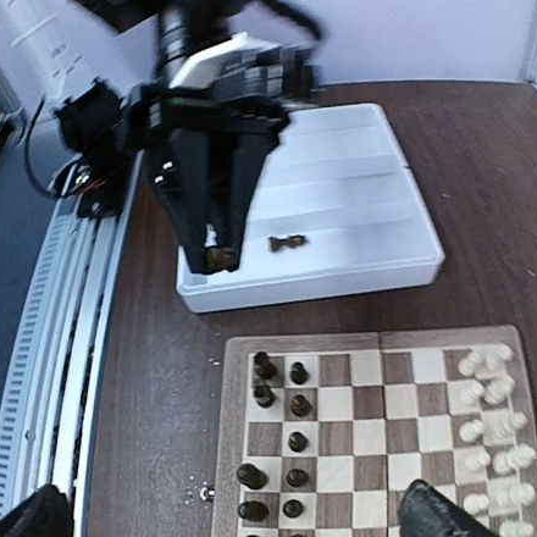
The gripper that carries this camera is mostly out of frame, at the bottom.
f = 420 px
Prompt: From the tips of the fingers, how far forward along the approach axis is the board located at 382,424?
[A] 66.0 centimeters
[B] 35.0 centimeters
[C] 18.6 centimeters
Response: [C]

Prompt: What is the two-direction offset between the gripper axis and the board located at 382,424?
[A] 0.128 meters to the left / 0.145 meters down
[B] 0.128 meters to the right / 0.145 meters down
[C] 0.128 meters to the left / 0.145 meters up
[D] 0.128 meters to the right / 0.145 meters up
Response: [B]

